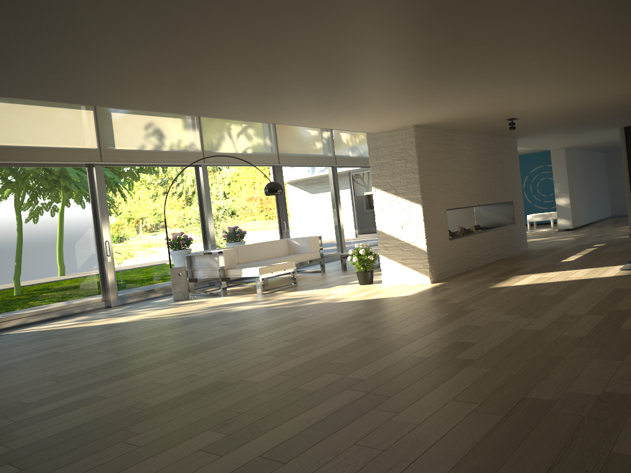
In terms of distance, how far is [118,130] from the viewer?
8026mm

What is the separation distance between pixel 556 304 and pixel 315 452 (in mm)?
3166

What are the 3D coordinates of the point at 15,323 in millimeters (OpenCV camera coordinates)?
(-3802, 1187, 6929)

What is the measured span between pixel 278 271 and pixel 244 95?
3892 mm

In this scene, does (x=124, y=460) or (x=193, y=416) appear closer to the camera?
(x=124, y=460)

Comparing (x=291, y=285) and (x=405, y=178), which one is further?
(x=291, y=285)

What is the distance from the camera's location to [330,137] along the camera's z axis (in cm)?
1208

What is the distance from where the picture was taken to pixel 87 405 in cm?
325

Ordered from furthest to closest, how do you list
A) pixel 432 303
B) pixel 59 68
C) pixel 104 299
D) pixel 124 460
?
pixel 104 299
pixel 432 303
pixel 59 68
pixel 124 460

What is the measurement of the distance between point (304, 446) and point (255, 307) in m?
4.11

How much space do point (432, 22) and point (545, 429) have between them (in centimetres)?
212

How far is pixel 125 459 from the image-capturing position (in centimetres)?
239

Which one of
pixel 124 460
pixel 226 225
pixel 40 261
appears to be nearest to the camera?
pixel 124 460

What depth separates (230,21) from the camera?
8.74 feet

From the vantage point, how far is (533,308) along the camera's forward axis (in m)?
4.59

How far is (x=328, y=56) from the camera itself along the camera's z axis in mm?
3418

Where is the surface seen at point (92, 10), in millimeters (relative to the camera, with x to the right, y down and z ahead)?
(-965, -946, 2362)

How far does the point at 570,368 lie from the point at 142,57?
2.89 metres

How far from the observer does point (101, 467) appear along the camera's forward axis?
2.32 metres

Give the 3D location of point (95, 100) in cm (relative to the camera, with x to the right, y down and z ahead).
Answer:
(-154, -91, 384)

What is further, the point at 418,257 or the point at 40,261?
the point at 40,261

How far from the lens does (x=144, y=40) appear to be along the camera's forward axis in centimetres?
279

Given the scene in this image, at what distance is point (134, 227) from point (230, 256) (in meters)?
1.60
